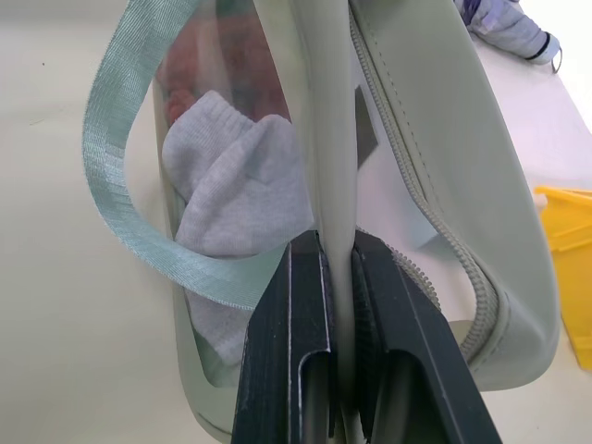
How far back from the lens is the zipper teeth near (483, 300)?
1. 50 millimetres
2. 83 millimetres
2
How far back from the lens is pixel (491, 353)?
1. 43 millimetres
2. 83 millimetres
2
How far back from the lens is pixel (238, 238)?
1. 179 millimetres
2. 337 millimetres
1
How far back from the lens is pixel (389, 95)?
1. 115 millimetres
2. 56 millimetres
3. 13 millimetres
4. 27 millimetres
1
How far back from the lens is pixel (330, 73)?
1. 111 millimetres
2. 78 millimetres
2
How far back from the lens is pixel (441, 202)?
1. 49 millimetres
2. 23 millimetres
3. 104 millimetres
3
